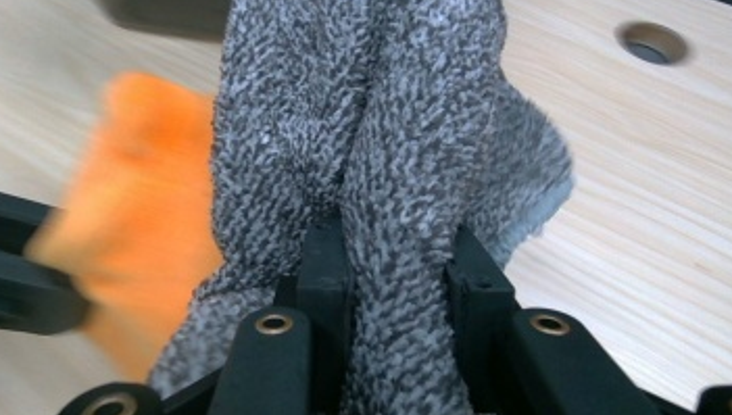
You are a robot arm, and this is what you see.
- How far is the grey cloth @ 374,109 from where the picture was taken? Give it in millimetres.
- About 85 millimetres.
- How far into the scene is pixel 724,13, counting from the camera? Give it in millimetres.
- 362 millimetres or so.
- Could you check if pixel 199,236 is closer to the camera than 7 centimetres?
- Nope.
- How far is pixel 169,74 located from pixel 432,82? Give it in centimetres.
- 25.7 centimetres or so.
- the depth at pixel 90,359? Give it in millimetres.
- It's 188 millimetres away.
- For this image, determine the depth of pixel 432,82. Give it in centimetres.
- Approximately 8.3 centimetres.
